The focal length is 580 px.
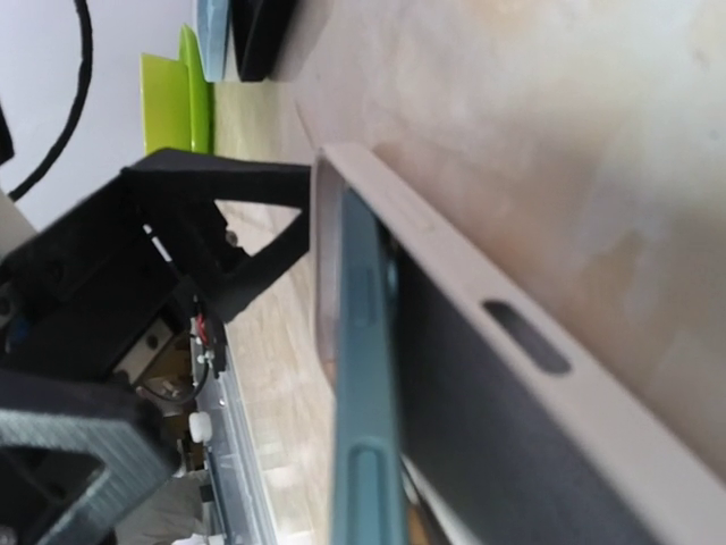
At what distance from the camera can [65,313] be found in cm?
16.8

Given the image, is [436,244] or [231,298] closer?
[436,244]

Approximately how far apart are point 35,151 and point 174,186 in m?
0.591

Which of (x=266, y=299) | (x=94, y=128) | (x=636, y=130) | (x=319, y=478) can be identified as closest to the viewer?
(x=636, y=130)

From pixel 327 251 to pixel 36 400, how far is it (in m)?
0.103

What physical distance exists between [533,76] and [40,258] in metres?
0.146

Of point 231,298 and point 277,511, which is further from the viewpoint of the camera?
point 277,511

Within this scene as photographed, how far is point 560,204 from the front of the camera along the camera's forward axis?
0.284ft

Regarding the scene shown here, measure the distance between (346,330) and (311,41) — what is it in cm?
14.6

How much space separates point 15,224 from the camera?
7.00 inches

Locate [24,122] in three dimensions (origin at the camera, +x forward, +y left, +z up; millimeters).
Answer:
(625, 399, 181)

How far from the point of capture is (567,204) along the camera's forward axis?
3.35 inches

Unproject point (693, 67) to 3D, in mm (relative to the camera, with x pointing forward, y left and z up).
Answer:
(61, -40, 24)

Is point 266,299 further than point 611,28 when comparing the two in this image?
Yes

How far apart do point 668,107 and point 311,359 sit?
0.628 ft

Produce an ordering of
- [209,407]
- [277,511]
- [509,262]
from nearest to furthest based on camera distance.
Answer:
1. [509,262]
2. [277,511]
3. [209,407]

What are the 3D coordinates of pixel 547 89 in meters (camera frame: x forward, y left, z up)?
(0.086, -0.030, 0.029)

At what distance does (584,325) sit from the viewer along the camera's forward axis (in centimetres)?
8.4

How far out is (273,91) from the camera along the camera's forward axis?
0.833 feet

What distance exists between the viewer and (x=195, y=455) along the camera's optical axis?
3425mm

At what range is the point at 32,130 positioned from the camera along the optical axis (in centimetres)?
63.5

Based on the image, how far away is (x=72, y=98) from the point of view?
628 millimetres

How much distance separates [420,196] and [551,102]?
4.9cm
